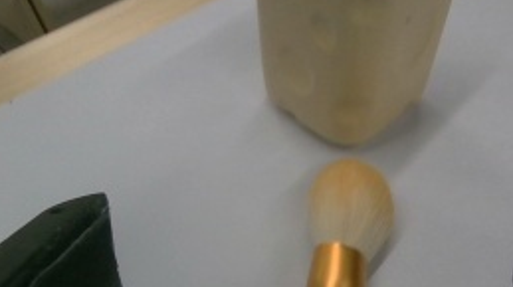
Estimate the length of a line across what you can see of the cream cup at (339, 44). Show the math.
Real size ~ 9.5 cm
Endpoints: (262, 44), (438, 44)
Size in the image = 438 - 262 = 176 px
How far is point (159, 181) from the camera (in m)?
0.245
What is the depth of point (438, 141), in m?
0.253
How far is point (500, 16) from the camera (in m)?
0.329
